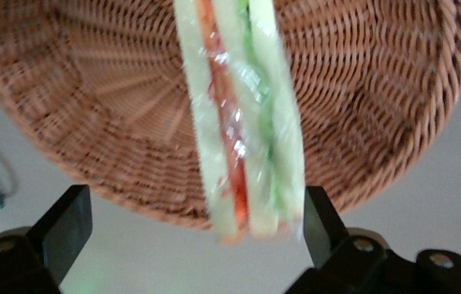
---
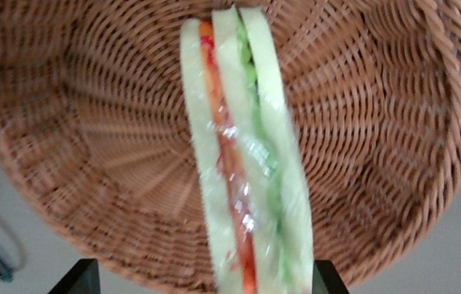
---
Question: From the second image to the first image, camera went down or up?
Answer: Down

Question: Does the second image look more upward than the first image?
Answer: Yes

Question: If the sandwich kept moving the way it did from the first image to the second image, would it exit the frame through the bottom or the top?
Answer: The bottom

